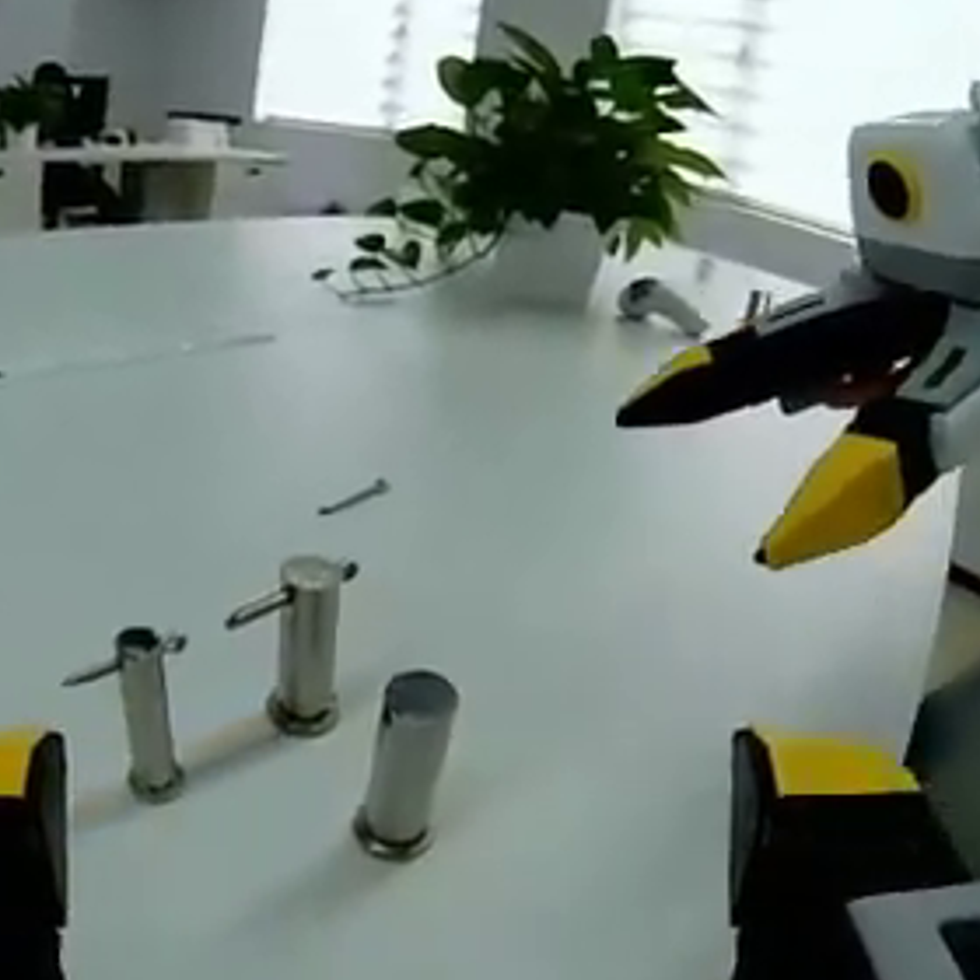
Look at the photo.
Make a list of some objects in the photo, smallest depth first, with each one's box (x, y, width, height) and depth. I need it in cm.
- metal pin: [63, 626, 123, 179], 18.5 cm
- metal cylinder: [354, 668, 104, 193], 19.7 cm
- metal pin: [224, 556, 133, 182], 24.3 cm
- green potted plant: [346, 24, 378, 280], 82.7 cm

